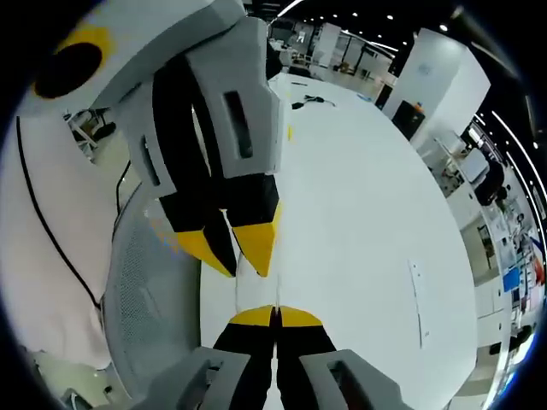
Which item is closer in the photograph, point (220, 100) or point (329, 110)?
point (220, 100)

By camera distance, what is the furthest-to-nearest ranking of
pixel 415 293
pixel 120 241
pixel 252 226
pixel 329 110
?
pixel 329 110 → pixel 415 293 → pixel 120 241 → pixel 252 226

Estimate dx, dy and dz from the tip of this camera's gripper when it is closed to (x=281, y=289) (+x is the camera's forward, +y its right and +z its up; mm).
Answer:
(221, 4, -86)

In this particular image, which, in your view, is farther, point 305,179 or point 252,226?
point 305,179

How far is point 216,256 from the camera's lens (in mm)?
99

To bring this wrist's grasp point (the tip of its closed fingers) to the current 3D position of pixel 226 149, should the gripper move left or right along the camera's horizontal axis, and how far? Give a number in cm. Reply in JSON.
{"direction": "left", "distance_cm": 2.9}

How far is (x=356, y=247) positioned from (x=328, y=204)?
0.140 m

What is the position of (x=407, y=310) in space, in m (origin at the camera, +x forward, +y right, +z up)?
(0.352, 0.369, -0.252)

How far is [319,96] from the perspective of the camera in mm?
906

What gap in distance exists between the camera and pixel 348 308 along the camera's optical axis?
1.129ft

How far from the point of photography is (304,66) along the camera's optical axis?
11.778 feet

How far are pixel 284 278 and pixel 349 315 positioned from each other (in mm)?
175

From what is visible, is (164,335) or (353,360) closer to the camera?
(353,360)

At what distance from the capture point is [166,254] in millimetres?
304

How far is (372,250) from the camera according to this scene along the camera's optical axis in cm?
43.0

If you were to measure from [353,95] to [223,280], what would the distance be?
170.6cm

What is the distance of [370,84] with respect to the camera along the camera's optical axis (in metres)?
3.745

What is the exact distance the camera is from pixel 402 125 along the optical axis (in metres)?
1.847

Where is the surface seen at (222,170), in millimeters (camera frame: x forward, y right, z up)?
(68, -21, 20)

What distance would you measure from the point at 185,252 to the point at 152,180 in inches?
12.37

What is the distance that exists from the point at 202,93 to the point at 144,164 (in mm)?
45

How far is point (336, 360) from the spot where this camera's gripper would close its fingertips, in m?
0.081

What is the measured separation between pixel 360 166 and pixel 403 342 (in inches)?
24.15

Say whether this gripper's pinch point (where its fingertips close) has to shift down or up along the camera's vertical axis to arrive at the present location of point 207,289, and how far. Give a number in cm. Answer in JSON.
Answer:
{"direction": "down", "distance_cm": 8.4}

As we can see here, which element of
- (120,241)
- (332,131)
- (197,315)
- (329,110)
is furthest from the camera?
(329,110)

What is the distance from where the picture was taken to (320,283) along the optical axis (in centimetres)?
36.7

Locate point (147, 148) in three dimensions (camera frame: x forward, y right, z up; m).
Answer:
(0.065, -0.060, 0.034)
